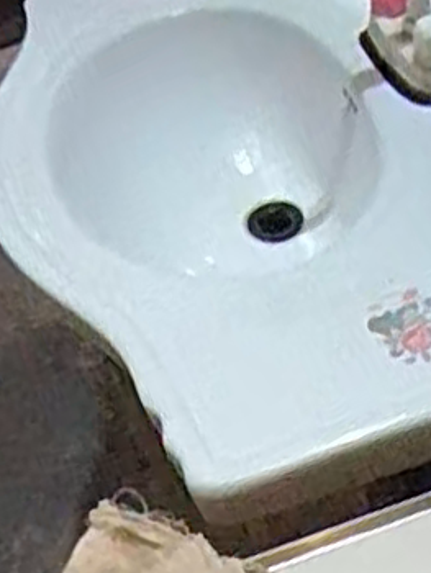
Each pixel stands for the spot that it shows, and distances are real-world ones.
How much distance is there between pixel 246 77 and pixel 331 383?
1.359 feet

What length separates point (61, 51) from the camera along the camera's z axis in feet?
3.428

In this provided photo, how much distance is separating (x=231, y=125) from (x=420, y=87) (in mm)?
208

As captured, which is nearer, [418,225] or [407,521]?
[407,521]

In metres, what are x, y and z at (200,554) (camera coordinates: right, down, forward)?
(-0.008, 0.151, 0.565)

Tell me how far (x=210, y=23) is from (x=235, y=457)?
0.511 meters

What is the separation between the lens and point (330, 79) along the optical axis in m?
0.983

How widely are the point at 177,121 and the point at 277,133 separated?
10.3cm

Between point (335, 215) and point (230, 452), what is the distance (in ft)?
1.359

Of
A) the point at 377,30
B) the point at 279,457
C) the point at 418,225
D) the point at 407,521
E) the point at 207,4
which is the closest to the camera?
the point at 407,521

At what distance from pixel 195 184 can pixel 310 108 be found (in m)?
0.142

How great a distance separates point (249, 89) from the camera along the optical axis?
3.319 feet

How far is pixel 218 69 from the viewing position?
1018 mm

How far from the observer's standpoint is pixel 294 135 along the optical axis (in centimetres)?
100.7

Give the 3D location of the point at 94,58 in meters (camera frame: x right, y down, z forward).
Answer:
(-0.118, -0.224, 1.023)

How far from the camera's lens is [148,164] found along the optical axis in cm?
104.5

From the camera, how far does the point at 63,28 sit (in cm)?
111.4

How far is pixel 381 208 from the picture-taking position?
0.842 meters

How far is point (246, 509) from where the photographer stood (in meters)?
0.678

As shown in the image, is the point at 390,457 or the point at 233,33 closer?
the point at 390,457

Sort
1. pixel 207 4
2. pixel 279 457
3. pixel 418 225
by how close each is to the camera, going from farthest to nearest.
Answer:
pixel 207 4
pixel 418 225
pixel 279 457

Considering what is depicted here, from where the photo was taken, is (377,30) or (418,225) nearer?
(418,225)

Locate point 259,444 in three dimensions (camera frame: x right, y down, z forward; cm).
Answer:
(3.0, 10.8, 68.4)
